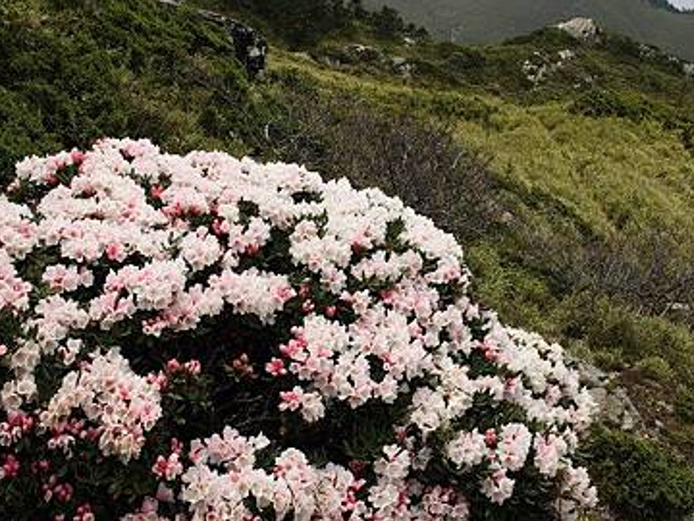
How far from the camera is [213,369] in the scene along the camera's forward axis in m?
4.17

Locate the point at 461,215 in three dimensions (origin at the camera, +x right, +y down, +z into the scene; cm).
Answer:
(161, -64, 1163)

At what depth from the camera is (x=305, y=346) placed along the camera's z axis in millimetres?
3973

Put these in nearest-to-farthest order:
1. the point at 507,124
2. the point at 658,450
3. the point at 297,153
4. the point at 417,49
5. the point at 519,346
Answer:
the point at 519,346 → the point at 658,450 → the point at 297,153 → the point at 507,124 → the point at 417,49

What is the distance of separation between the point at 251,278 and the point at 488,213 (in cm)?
891

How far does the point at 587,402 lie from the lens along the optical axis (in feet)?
17.6

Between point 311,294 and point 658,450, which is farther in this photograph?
point 658,450

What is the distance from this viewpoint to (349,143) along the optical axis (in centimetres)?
1174

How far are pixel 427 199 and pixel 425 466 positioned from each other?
7.21 metres

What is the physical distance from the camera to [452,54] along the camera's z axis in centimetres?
4922

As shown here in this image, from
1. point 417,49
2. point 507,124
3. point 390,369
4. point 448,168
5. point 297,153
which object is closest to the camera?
point 390,369

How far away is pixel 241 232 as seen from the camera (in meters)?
4.46

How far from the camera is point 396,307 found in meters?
4.57

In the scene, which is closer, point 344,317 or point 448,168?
point 344,317

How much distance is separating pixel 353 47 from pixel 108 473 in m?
43.5

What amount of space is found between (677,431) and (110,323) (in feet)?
20.6

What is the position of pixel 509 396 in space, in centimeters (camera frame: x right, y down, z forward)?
(91, 76, 470)

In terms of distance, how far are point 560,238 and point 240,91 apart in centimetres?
597

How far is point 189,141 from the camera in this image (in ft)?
27.9

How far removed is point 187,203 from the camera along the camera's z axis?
4591 millimetres

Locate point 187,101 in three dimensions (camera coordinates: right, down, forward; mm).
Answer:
(-1890, -1890, 9671)

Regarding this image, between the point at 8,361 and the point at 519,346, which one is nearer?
the point at 8,361

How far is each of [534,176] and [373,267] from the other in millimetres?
15608
